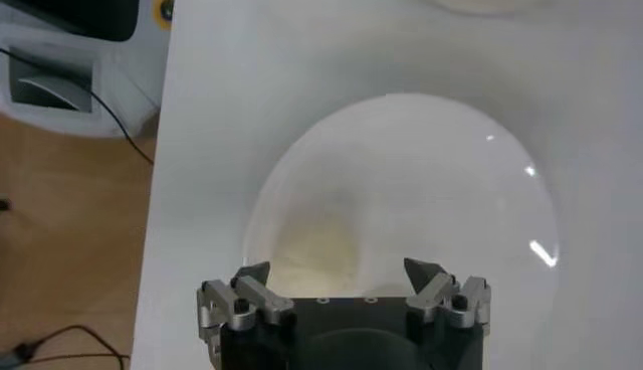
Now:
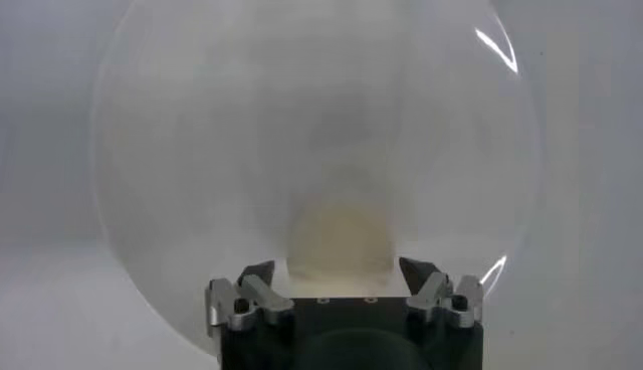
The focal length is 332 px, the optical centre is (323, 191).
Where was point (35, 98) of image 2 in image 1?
[216, 182]
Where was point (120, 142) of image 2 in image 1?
[265, 226]
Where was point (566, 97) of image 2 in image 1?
[589, 241]
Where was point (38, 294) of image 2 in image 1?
[185, 309]
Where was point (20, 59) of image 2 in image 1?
[214, 157]
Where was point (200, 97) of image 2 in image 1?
[319, 202]
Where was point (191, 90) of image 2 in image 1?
[315, 197]
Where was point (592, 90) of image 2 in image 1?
[612, 240]
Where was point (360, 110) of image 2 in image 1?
[425, 227]
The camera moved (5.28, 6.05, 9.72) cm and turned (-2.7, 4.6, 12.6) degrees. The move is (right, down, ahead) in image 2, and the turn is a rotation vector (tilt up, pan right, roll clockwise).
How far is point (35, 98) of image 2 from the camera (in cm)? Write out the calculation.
Match in image 1: (216, 182)
Lens distortion: small
With the camera's turn undone = (216, 182) rotated by (2.7, -4.6, -12.6) degrees = (185, 193)
Parallax in x = 185 - 35 = 150 px
Pixels from centre = 185 - 323 = -138 px
Depth = (focal length * move right - pixels from centre * move ahead) / parallax = (332 * 5.28 - (-138) * 9.72) / 150 = (1752.96 - (-1341.36)) / 150 = 3094.32 / 150 = 20.6 cm
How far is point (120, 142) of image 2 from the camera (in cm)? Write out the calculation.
Match in image 1: (265, 226)
Lens distortion: small
With the camera's turn undone = (265, 226) rotated by (2.7, -4.6, -12.6) degrees = (245, 226)
Parallax in x = 245 - 120 = 125 px
Pixels from centre = 245 - 323 = -78 px
Depth = (focal length * move right - pixels from centre * move ahead) / parallax = (332 * 5.28 - (-78) * 9.72) / 125 = (1752.96 - (-758.16)) / 125 = 2511.12 / 125 = 20.1 cm
